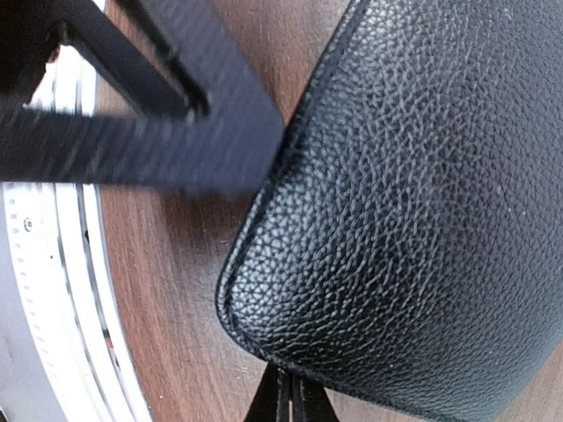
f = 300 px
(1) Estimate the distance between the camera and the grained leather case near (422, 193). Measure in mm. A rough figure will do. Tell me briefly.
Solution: Roughly 65 mm from the viewpoint.
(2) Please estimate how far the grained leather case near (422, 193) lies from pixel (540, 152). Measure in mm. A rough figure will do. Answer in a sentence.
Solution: That's roughly 39 mm.
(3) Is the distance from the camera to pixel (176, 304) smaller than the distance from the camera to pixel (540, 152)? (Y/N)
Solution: N
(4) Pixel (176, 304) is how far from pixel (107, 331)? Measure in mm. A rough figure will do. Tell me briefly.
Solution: ~63 mm
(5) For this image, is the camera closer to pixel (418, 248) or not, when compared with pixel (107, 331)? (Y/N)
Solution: Y
